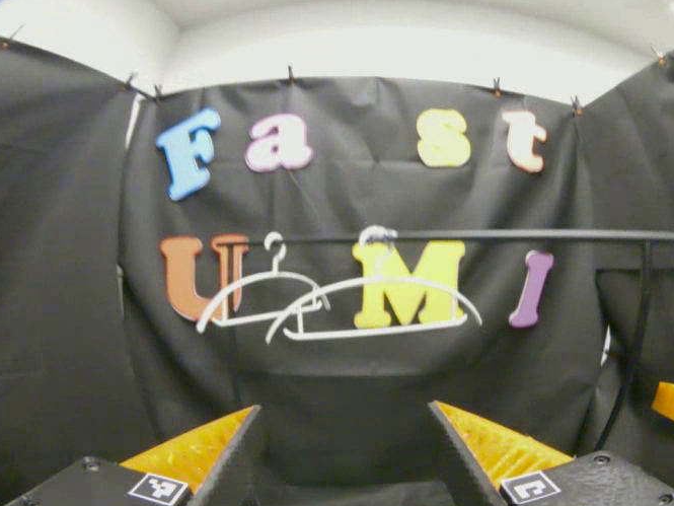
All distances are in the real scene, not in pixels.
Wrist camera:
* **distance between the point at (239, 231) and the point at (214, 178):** 22.2 cm
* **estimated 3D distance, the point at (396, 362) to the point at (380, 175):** 63.7 cm
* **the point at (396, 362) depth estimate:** 87.9 cm
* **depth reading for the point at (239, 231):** 95.5 cm
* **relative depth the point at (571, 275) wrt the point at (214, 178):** -17.1 cm
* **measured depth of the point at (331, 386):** 86.7 cm
